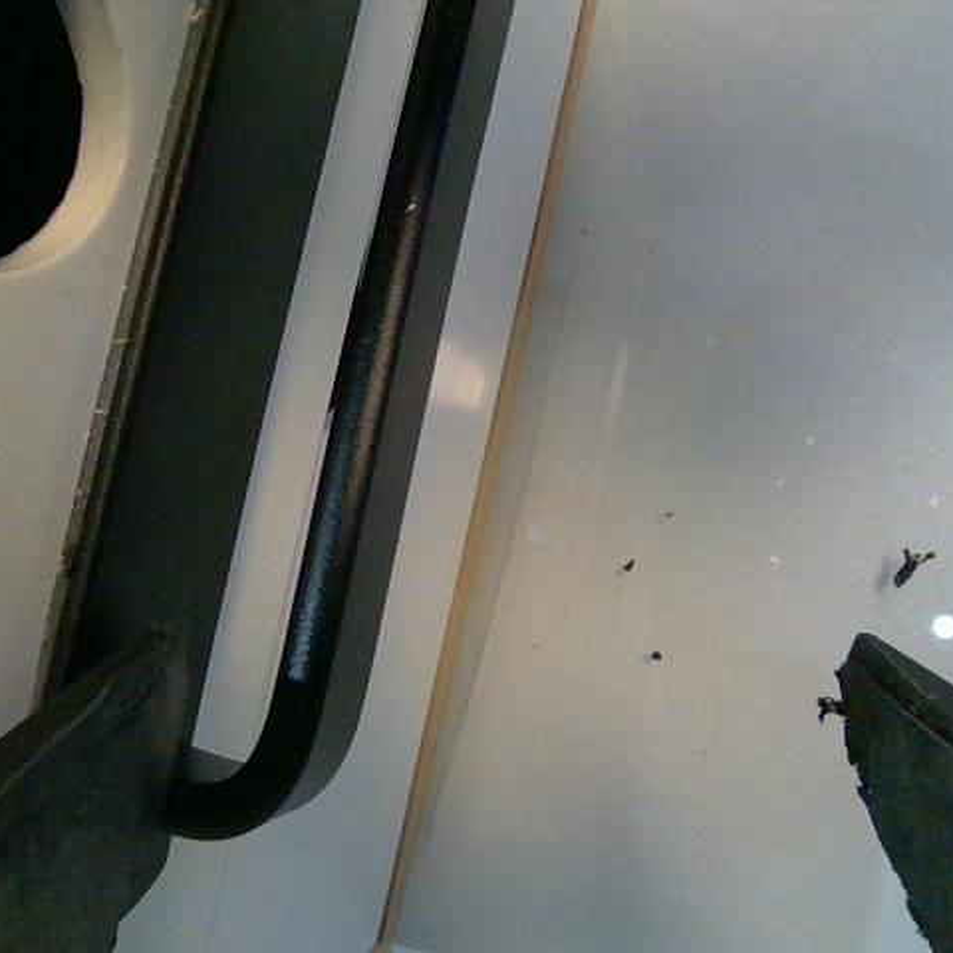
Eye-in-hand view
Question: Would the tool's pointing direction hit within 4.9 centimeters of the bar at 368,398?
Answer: yes

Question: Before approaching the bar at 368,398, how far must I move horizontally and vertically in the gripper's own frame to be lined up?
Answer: left: 1.7 centimeters / up: 3.2 centimeters

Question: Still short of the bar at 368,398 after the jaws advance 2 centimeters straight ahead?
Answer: no

